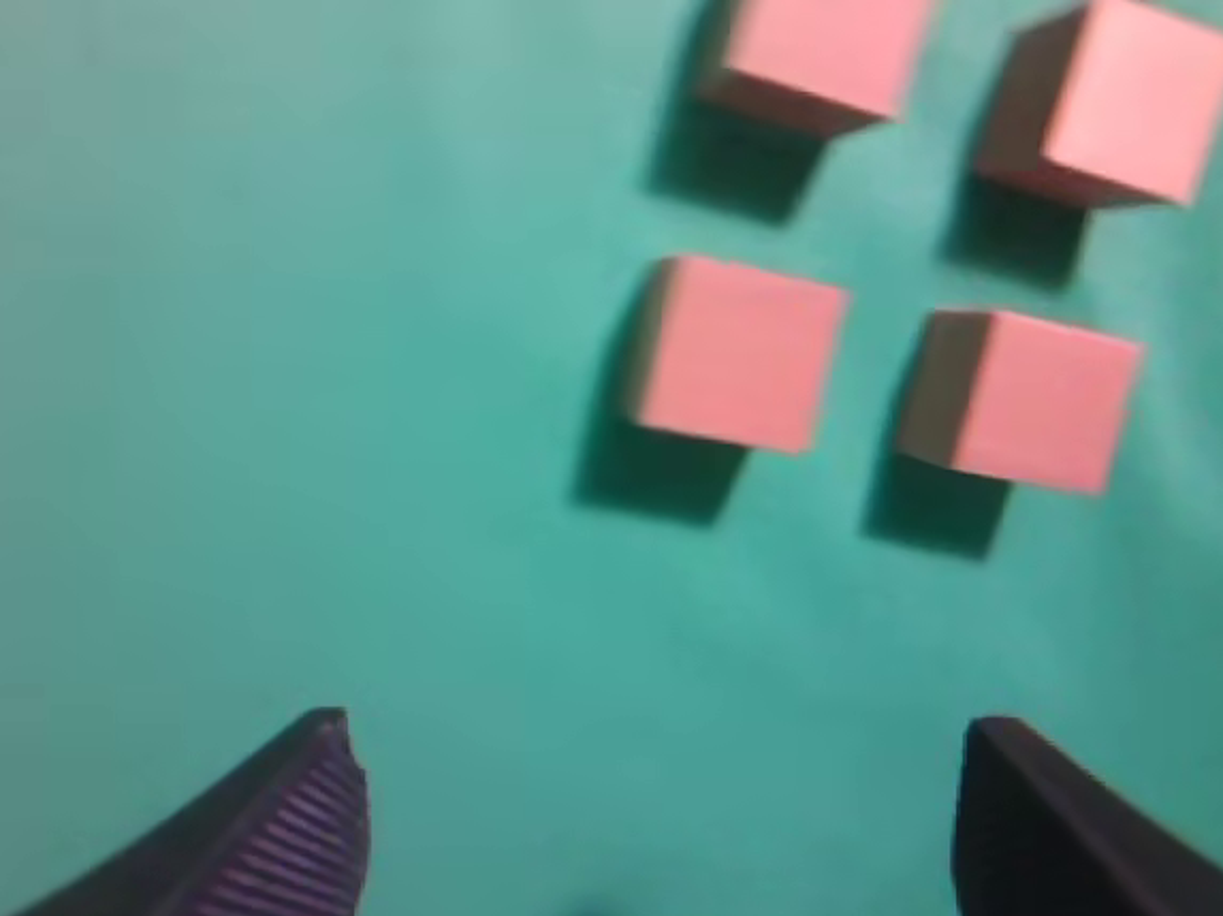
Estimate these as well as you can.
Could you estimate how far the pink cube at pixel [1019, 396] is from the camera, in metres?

0.189 metres.

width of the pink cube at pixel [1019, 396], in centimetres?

3.8 centimetres.

